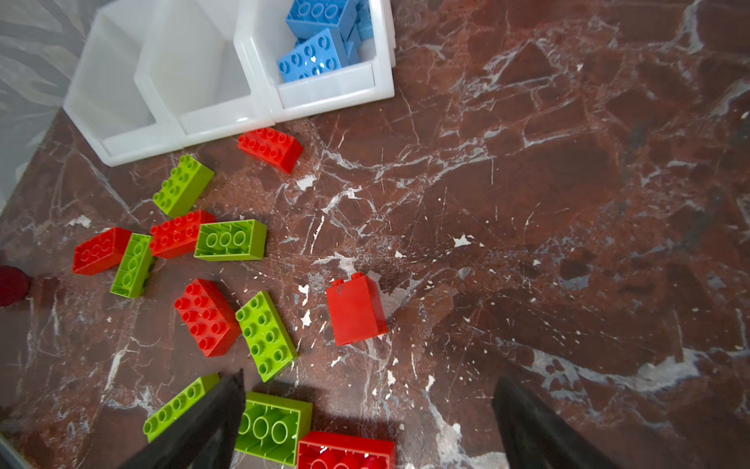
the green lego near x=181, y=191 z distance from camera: 289 millimeters.
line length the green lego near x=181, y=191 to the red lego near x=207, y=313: 138 millimeters.
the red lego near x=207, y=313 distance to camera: 234 millimeters.
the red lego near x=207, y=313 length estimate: 67 millimeters.
